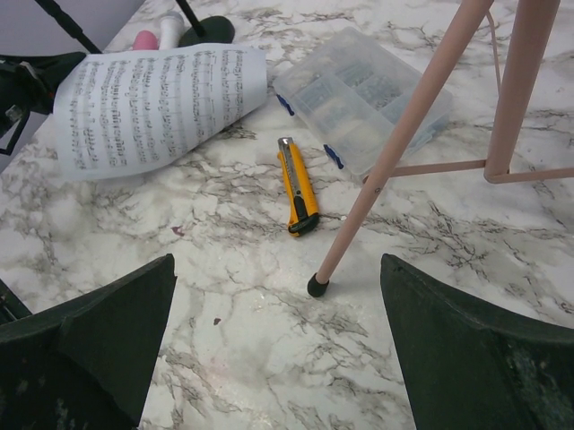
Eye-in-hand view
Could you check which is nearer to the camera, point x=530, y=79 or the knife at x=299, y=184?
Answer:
point x=530, y=79
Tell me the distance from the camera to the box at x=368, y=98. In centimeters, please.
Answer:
41.5
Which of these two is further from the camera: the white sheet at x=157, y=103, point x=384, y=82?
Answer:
white sheet at x=157, y=103
